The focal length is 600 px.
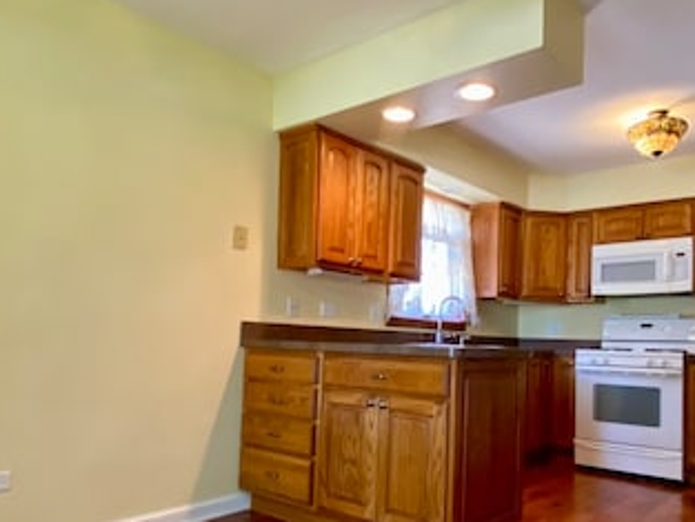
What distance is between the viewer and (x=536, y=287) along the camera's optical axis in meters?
5.19

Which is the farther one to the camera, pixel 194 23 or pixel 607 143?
pixel 607 143

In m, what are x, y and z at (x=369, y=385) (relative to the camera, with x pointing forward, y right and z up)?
(2.74, 0.11, -0.59)

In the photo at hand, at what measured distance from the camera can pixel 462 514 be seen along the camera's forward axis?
2345 millimetres

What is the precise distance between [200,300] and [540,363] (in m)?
3.03

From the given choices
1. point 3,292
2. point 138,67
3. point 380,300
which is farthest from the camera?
point 380,300

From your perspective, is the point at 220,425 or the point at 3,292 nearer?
the point at 3,292

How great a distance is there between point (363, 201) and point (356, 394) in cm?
137

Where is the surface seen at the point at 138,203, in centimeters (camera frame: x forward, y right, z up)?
(305, -99, 26)

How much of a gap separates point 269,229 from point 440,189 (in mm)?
1769

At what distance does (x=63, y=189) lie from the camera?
2811 millimetres

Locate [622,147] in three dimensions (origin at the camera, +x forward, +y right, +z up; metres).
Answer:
(4.53, 2.11, 0.84)

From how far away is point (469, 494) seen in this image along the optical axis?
7.86 feet

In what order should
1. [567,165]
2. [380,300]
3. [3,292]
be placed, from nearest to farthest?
1. [3,292]
2. [380,300]
3. [567,165]

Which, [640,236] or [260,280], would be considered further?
[640,236]

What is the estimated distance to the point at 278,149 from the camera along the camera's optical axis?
3712 millimetres

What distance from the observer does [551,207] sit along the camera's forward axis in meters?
5.35

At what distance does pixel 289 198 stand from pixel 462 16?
1396 millimetres

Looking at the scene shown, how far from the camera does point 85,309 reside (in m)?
2.82

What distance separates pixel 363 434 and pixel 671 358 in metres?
2.59

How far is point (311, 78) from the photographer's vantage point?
351cm

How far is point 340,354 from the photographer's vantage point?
2.90 m

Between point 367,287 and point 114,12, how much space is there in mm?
2100
